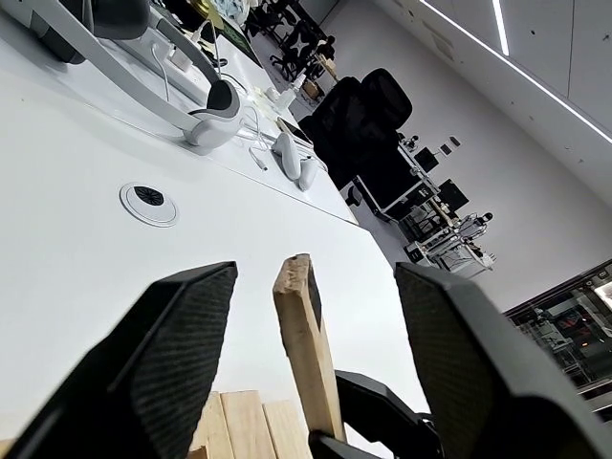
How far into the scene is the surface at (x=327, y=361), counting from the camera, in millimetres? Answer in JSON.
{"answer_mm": 111}
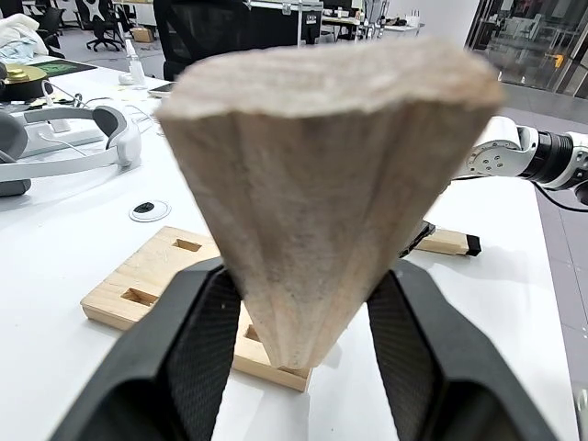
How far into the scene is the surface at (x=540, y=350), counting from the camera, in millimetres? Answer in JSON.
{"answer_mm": 292}
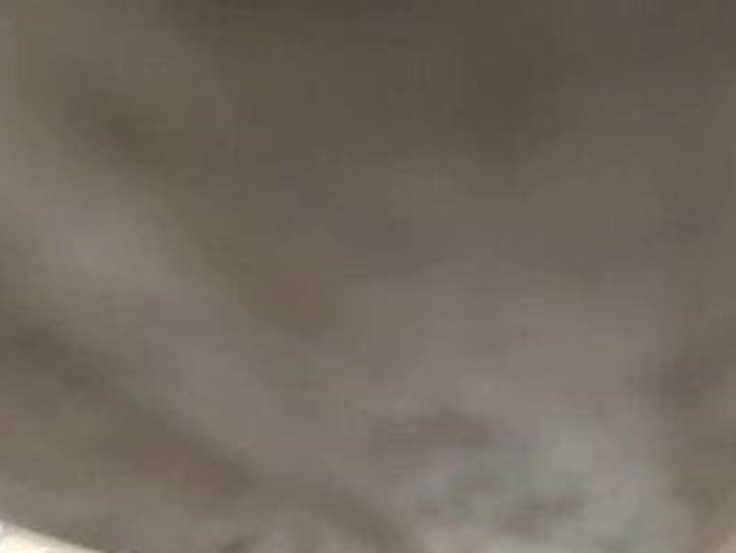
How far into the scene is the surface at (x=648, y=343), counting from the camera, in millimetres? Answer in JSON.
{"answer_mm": 43}
